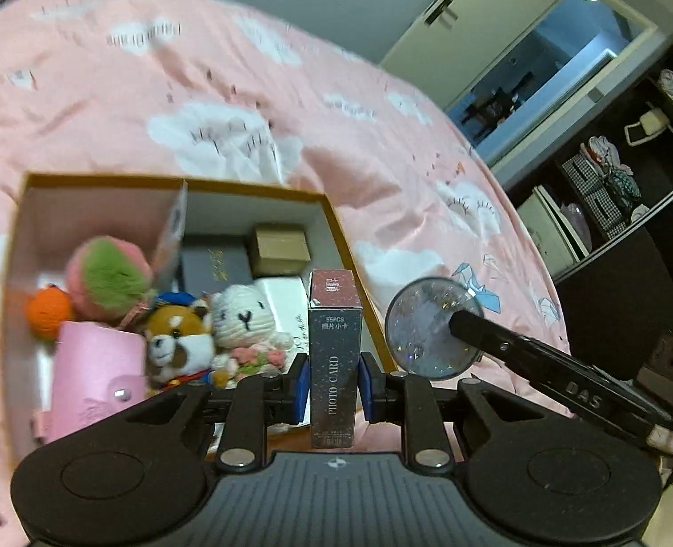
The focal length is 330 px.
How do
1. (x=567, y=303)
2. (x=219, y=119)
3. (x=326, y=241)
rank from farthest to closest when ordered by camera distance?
(x=567, y=303)
(x=219, y=119)
(x=326, y=241)

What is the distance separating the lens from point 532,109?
2.65 m

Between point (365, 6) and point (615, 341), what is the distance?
2.47 metres

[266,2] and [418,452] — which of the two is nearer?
[418,452]

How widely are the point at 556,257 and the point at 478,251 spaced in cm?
166.5

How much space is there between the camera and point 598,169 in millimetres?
1564

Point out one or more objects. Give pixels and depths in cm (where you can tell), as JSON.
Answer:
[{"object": "container", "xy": [23, 234]}, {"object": "photo card box", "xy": [334, 359], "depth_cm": 12.6}]

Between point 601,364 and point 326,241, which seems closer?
point 326,241

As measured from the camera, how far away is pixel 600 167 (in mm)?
1551

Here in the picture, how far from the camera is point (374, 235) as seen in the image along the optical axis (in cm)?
45.8

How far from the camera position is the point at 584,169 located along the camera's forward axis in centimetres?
165.4

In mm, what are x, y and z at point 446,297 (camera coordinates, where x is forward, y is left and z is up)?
(221, -76, -17)

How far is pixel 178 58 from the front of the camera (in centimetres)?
47.2

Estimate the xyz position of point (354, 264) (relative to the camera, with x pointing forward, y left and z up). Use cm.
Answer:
(31.4, -1.7, 0.9)

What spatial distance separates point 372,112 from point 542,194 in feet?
5.45

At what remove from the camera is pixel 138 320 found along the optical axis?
23.5 cm

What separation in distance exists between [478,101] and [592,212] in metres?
3.59

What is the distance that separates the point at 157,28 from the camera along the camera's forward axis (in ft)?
1.52
